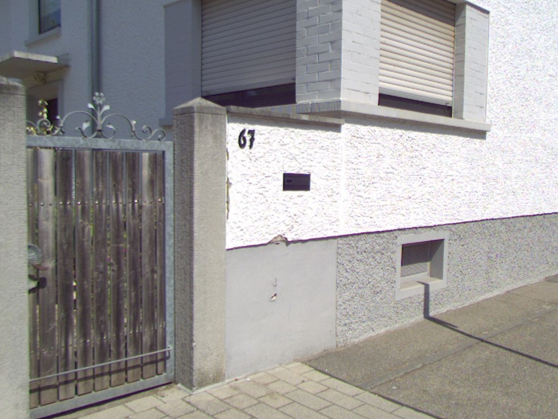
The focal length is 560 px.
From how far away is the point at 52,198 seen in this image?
3.15 m

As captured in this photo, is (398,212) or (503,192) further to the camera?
(503,192)

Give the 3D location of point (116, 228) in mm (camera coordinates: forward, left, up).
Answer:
(3415, 990, -109)

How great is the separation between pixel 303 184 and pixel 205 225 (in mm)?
931

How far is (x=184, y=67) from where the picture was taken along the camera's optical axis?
19.8 feet

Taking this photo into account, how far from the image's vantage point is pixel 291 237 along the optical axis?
415 cm

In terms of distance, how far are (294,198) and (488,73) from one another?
11.1 ft

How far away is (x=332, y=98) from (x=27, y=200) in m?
2.57

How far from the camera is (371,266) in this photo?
4891 millimetres

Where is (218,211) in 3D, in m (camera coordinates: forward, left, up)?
(3.63, 0.39, -0.01)

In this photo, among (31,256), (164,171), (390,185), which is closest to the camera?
(31,256)

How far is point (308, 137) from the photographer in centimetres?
422

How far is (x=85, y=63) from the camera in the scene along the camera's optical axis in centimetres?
734

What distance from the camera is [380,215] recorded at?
4934 millimetres

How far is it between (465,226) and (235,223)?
3282mm

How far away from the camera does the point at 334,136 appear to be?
4459 millimetres

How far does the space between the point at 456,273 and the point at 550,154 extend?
2804mm

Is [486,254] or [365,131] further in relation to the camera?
[486,254]

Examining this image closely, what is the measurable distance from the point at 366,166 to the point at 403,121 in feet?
2.21

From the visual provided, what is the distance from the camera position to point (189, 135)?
11.6ft

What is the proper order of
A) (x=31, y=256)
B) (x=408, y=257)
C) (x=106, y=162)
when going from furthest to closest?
(x=408, y=257), (x=106, y=162), (x=31, y=256)

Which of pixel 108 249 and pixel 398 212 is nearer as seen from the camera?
pixel 108 249

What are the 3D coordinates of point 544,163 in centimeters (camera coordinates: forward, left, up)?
(748, -360, 61)
